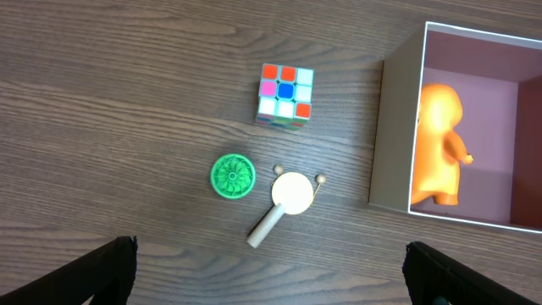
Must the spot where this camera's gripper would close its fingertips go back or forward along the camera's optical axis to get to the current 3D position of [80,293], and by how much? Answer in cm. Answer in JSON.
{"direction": "back", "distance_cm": 2.7}

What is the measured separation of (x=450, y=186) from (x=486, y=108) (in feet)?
0.508

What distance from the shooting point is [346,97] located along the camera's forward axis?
35.5 cm

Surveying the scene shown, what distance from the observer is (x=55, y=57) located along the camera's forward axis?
13.32 inches

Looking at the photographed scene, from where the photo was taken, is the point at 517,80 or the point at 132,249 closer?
the point at 132,249

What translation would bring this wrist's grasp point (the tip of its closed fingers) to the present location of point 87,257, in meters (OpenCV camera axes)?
(-0.050, -0.005, -0.021)

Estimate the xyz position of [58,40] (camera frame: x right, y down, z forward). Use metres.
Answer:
(-0.267, -0.142, 0.340)

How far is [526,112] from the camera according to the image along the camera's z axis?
35.1cm

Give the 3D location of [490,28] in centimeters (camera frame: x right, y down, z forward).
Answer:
(30.1, -17.2, 37.5)

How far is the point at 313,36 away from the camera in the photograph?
0.360 metres

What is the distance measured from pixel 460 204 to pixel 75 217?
47.5cm

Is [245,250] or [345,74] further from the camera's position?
[345,74]

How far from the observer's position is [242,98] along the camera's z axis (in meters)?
0.347

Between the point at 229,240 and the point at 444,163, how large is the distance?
25.4 cm

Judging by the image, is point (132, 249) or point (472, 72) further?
point (472, 72)

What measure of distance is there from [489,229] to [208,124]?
382 mm

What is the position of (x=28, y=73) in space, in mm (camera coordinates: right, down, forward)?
(-300, -99, 335)

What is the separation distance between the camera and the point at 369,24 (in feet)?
1.200

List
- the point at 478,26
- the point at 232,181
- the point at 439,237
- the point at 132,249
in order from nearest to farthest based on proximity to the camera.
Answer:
1. the point at 132,249
2. the point at 232,181
3. the point at 439,237
4. the point at 478,26

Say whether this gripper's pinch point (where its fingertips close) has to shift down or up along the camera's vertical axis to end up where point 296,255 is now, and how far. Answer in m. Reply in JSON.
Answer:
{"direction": "down", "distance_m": 0.090}

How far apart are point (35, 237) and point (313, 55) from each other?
403mm

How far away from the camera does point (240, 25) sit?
0.355 m

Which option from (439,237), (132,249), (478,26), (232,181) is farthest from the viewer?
(478,26)

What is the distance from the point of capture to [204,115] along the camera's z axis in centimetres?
34.2

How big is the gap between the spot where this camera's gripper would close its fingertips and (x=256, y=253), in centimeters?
25.3

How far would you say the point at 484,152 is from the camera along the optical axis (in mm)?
357

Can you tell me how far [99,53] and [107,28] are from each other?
0.113 feet
